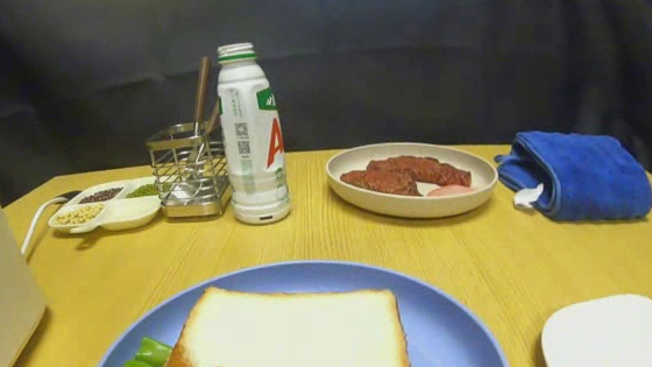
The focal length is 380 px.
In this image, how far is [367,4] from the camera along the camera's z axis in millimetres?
677

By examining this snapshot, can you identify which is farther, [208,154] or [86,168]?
[86,168]

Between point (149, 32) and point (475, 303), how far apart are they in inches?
29.29

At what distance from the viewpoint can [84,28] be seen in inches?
24.81

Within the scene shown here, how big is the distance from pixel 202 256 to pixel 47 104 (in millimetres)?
654

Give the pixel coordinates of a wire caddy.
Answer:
[189,175]

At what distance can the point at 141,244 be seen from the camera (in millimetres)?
368

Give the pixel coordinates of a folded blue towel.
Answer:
(578, 175)

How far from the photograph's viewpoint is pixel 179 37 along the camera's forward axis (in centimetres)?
66.5

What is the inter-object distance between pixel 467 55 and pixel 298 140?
0.419 metres

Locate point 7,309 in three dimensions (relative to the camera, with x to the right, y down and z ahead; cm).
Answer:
(-20.4, 9.2, 17.2)

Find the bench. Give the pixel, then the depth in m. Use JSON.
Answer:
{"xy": [518, 261], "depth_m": 0.315}

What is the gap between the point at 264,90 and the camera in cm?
37.3

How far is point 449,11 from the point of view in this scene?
685 millimetres

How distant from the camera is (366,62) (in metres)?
0.711

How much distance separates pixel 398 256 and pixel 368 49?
0.521m

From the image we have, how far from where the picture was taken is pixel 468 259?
12.76 inches

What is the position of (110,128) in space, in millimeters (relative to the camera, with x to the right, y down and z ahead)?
(-437, -146, 701)

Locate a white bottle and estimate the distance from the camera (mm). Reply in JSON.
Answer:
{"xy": [253, 136], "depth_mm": 376}

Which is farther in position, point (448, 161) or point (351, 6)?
point (351, 6)

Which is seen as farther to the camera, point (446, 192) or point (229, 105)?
point (446, 192)
